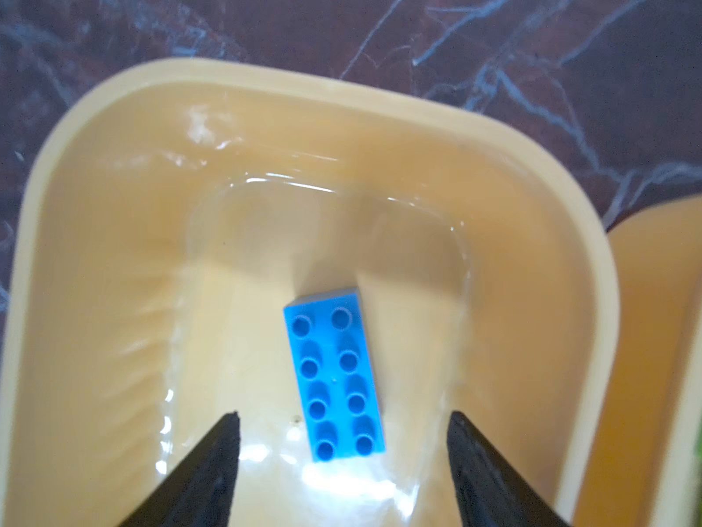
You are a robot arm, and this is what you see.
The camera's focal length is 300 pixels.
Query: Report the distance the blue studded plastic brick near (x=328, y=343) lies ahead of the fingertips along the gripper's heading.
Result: 1.3 inches
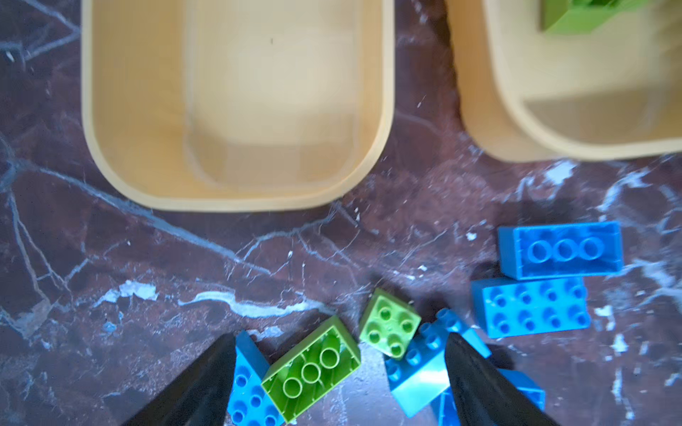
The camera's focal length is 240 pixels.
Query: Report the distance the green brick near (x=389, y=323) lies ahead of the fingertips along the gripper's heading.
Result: 2.1 inches
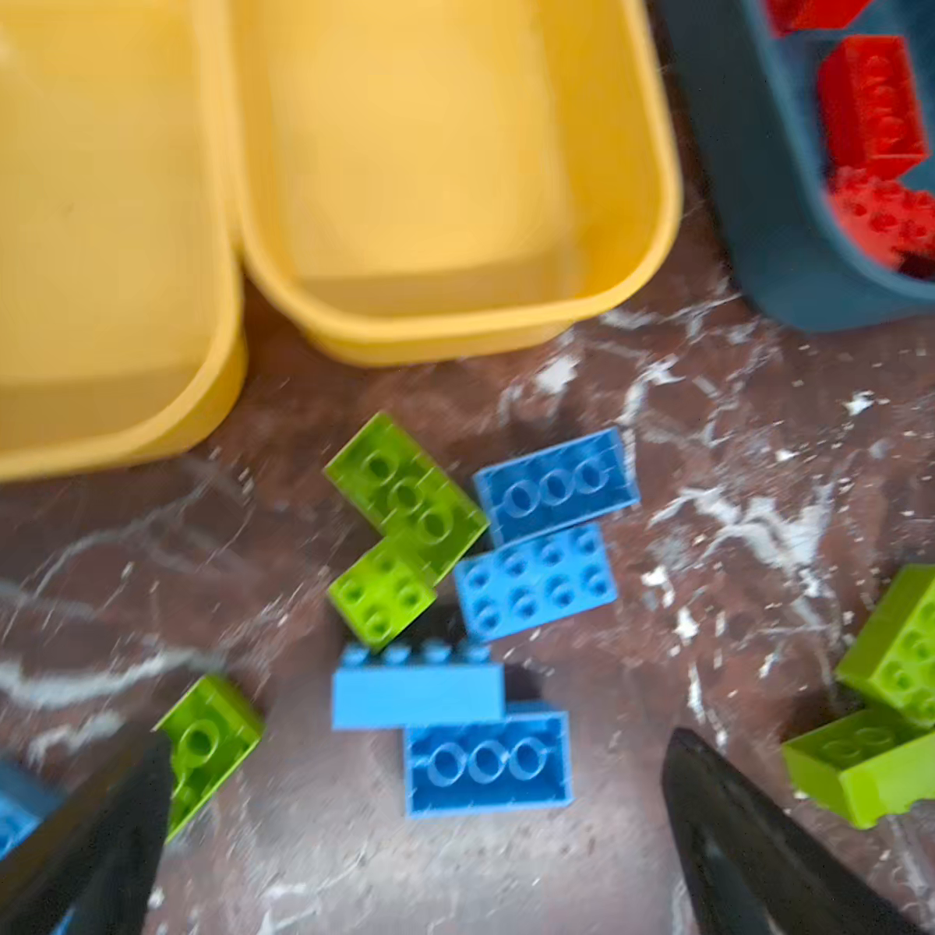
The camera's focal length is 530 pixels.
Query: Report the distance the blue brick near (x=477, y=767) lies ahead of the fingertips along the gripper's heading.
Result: 2.9 inches
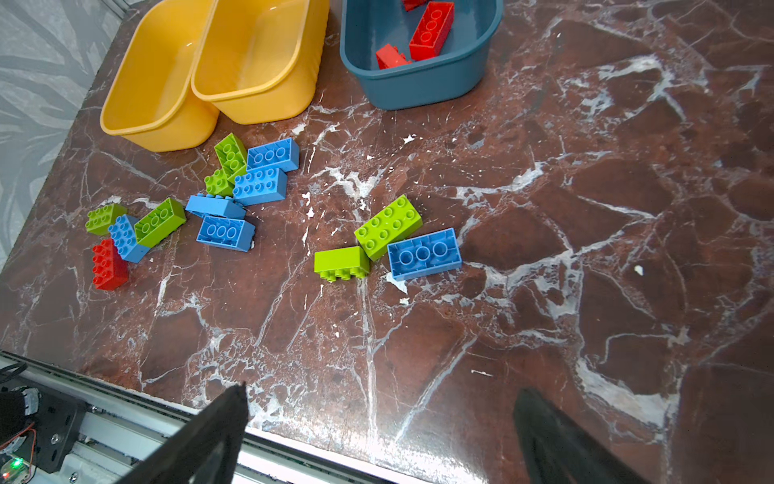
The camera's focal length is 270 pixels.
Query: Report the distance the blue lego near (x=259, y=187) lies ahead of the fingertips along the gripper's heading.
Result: 10.4 inches
